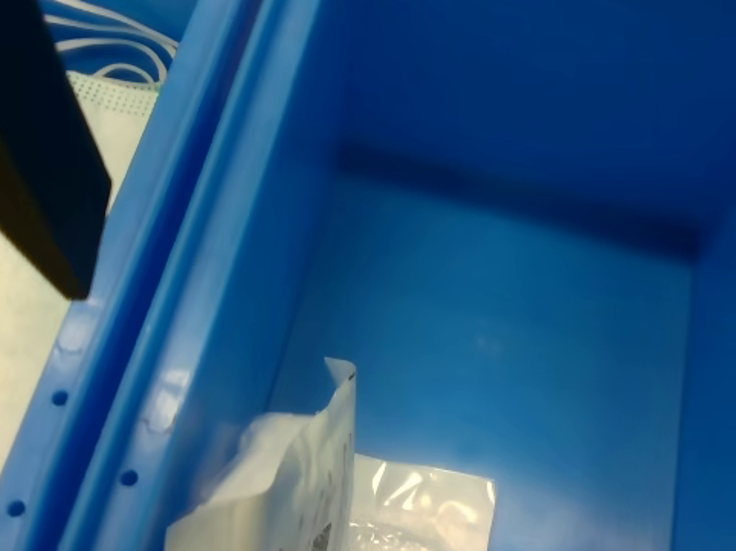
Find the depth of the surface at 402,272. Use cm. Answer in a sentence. The camera sees the surface at 402,272 at a depth of 33.9cm.
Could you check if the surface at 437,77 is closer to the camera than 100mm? Nope
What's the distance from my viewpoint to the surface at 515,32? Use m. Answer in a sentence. The surface at 515,32 appears at a camera distance of 0.287m.
